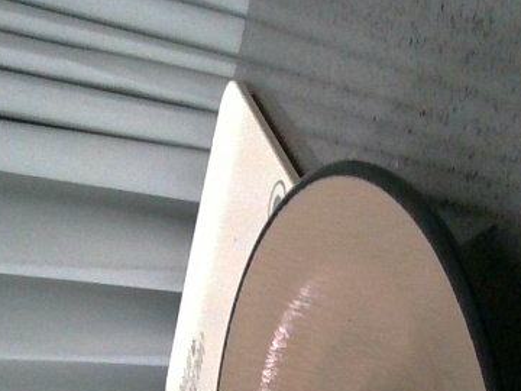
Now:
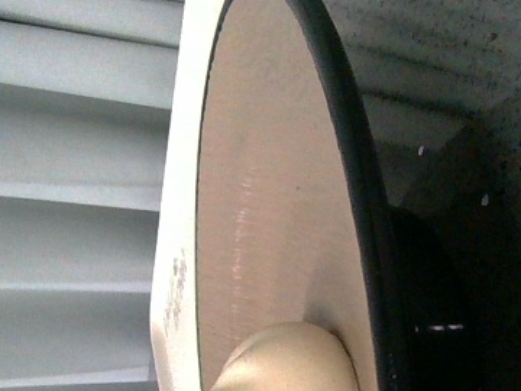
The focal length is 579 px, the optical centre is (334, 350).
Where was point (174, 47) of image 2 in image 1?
[198, 148]
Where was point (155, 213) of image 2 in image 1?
[171, 294]
